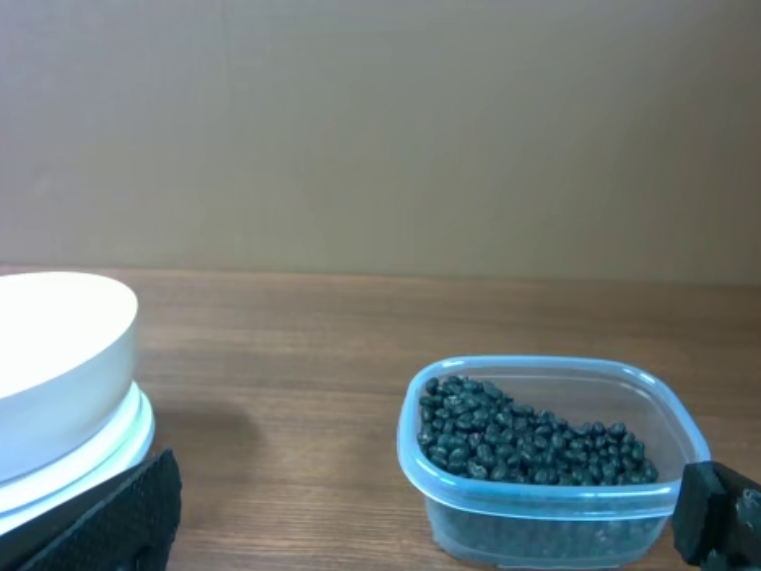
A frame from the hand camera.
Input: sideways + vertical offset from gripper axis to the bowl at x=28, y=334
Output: It's 11.3 inches to the left and 4.2 inches down.
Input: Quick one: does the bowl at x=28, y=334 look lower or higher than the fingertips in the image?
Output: The bowl at x=28, y=334 is higher in the image.
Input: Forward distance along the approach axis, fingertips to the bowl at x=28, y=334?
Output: Estimated 9.6 inches.
